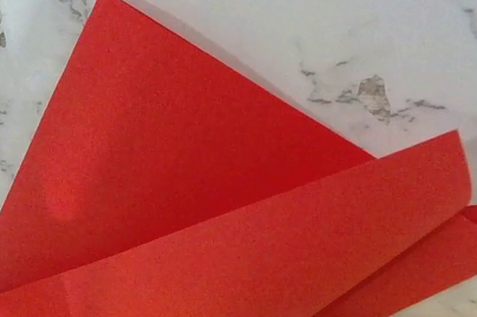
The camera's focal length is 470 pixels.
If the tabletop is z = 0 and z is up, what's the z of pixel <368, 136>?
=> ~0.0 inches
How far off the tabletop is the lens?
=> ~3.4 inches
